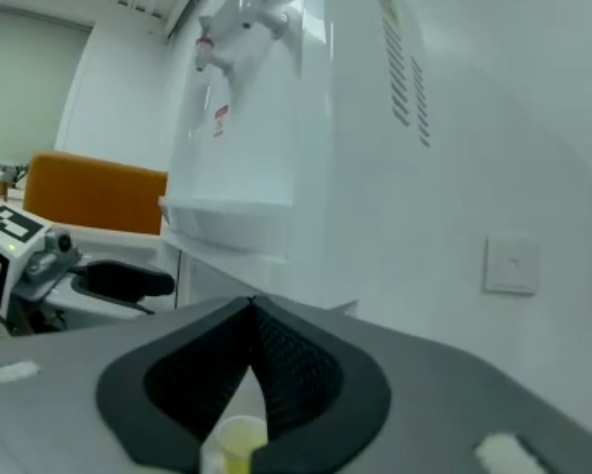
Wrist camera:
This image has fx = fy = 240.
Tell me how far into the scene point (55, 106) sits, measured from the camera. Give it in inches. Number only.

65.7

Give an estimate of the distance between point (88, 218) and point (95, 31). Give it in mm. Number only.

3124

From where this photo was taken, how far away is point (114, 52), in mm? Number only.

1804

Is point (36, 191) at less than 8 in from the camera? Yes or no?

No.

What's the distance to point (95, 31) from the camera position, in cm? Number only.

157.3

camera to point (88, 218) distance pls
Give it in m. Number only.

0.499

